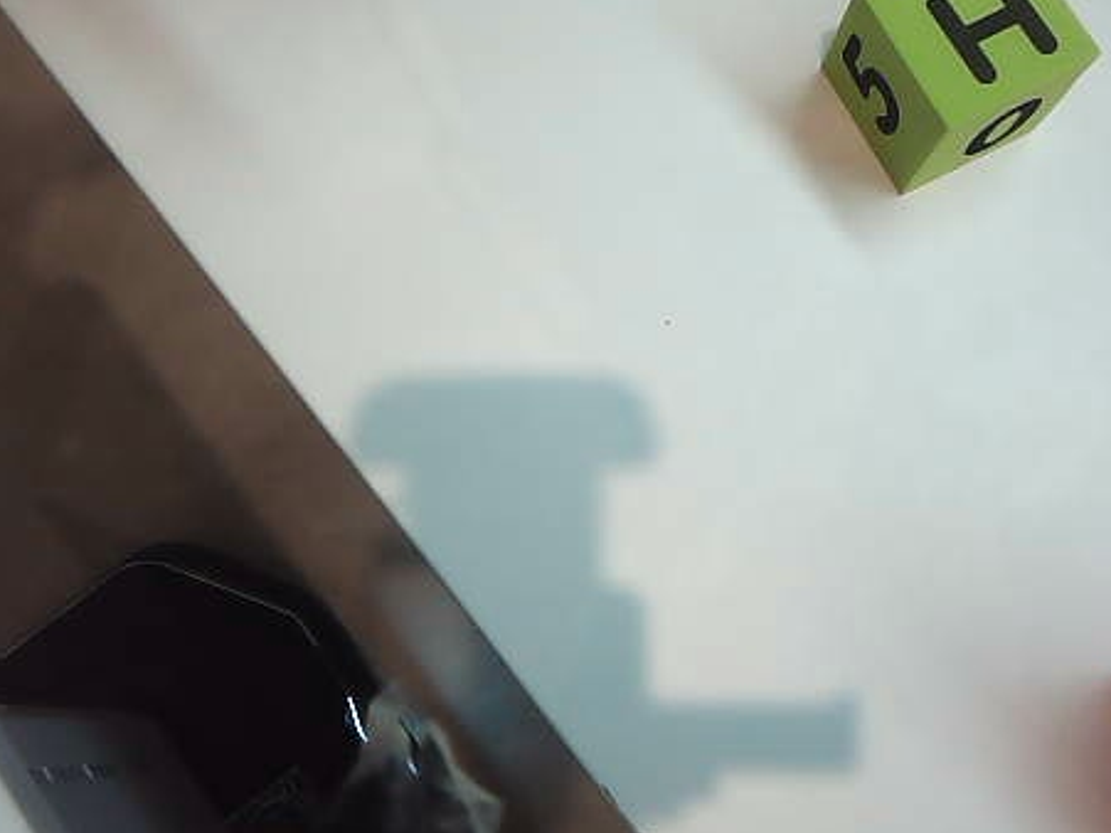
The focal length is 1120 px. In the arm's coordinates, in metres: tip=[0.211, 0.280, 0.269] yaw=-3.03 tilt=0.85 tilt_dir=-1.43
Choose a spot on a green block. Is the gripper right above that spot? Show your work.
Green block: at (961, 55)
Where the gripper would land: (518, 697)
Gap right in the picture ≈ 0.124 m
Gap up in the picture ≈ 0.178 m
Picture right, in the arm's axes = (cos(yaw), sin(yaw)) = (cos(-3.03), sin(-3.03)) = (-0.994, -0.111)
Picture up, in the arm's axes = (-sin(yaw), cos(yaw)) = (0.111, -0.994)
Move = gap right · picture right + gap up · picture up = 0.124 · (-0.994, -0.111) + 0.178 · (0.111, -0.994) = (-0.103, -0.191) m
Goal = tip + move = (0.211, 0.280) + (-0.103, -0.191) = (0.108, 0.089) m
Length of the move = √((-0.103)² + (-0.191)²) = 0.217 m
Lined up (within 0.02 m)? 0.217 ≥ 0.02, so no
